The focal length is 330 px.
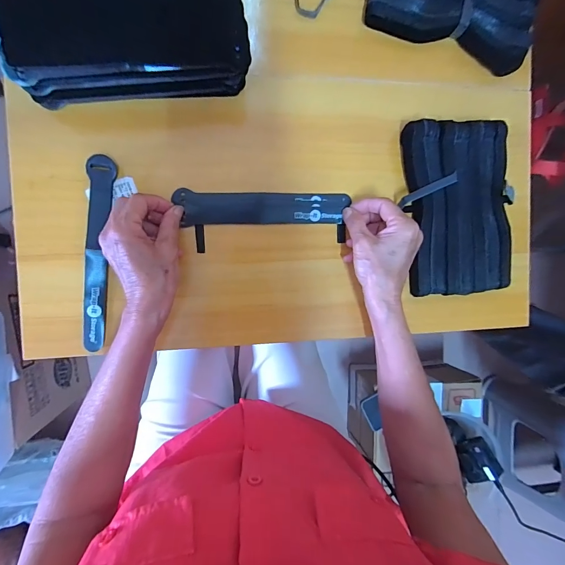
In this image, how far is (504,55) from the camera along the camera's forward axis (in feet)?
1.26

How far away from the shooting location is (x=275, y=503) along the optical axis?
0.26 m

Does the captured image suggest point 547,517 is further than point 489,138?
Yes

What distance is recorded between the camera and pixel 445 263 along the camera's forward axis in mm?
388

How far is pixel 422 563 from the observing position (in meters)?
0.21

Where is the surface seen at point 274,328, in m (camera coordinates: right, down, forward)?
(-0.010, 0.056, 0.403)

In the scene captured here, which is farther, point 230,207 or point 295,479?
point 230,207

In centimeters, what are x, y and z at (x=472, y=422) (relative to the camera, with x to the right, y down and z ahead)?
(43.1, 31.8, 75.0)

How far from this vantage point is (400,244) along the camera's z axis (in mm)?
328

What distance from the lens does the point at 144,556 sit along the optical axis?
20.3 cm

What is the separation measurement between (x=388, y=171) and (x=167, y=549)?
0.41m

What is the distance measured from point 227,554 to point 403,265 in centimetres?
27.8

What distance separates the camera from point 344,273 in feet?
1.28

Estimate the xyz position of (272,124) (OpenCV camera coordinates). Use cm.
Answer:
(-1.1, -17.7, 37.0)

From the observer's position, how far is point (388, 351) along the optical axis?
1.131ft

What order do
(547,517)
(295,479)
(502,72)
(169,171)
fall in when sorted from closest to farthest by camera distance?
1. (295,479)
2. (169,171)
3. (502,72)
4. (547,517)

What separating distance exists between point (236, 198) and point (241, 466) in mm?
272

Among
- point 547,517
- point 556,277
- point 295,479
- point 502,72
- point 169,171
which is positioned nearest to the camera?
point 295,479

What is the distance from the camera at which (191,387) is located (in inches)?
17.29

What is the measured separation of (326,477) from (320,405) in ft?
0.62

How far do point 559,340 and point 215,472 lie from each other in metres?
0.65

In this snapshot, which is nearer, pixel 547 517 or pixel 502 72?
pixel 502 72

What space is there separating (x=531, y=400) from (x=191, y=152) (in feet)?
3.27
